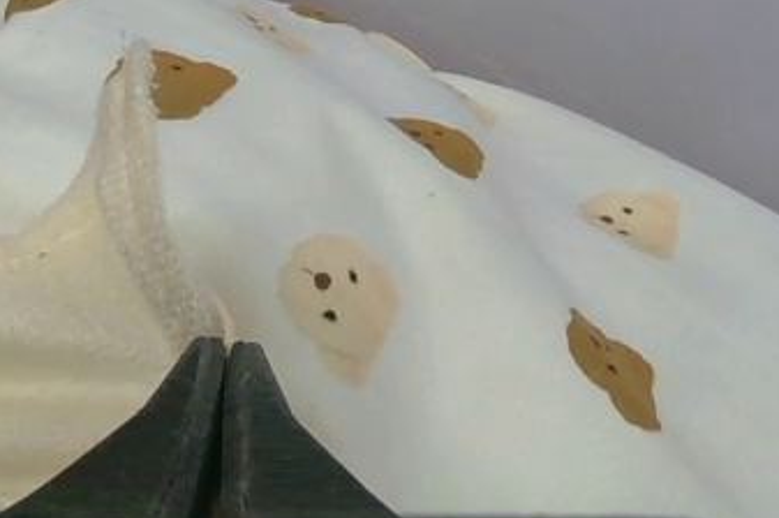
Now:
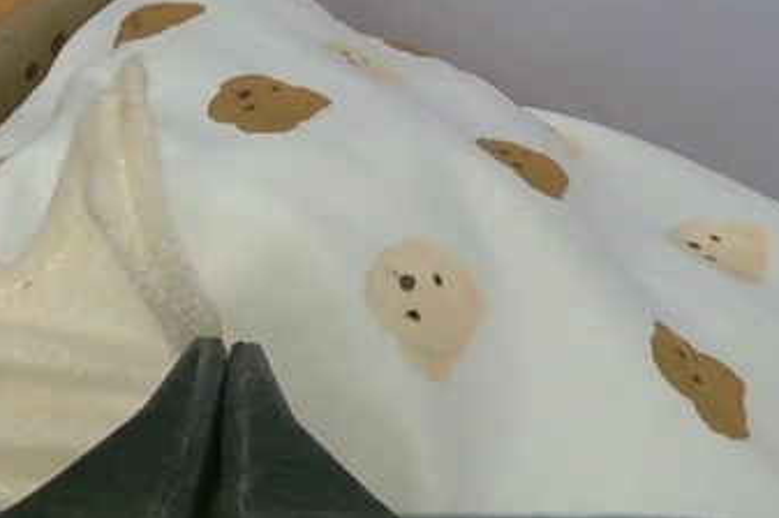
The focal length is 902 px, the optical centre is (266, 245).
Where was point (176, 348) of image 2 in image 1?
moved
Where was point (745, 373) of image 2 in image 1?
[655, 359]
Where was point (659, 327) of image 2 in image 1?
[574, 314]
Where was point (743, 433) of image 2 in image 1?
[655, 424]
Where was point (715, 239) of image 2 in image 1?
[627, 211]
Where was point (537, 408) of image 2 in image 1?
[446, 409]
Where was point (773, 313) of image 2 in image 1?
[684, 290]
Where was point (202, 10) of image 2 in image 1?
out of view
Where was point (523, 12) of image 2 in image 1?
out of view
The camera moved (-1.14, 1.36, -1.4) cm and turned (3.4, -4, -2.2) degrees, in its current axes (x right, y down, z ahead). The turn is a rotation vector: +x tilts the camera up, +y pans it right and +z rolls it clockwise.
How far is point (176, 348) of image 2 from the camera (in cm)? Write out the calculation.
Match in image 1: it moved, so can't triangulate
Depth by eye ~ 16.4 cm
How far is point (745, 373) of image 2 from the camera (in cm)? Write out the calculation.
Match in image 1: (655, 359)
Lens distortion: small
With the camera's turn undone = (655, 359) rotated by (-3.4, 4, 2.2) degrees = (731, 435)
Shift in y = 435 - 373 = 62 px
Pixels from centre = 435 - 245 = 190 px
Depth = (focal length * move down - pixels from centre * move ahead) / shift = (902 * 1.36 - 190 * (-1.4)) / 62 = (1226.72 - (-266)) / 62 = 1492.72 / 62 = 24.1 cm
